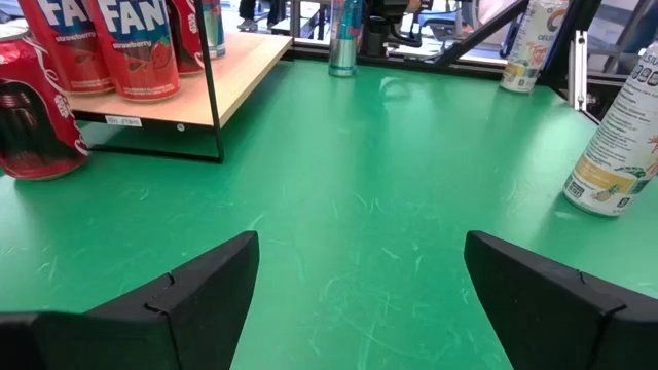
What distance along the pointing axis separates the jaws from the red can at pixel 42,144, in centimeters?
18.8

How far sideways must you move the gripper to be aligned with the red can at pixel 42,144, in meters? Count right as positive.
-0.266

